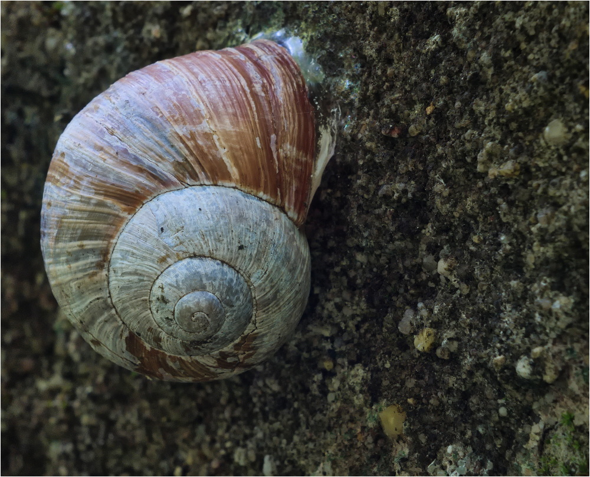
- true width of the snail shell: 1.5 inches.
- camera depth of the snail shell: 2.8 inches.
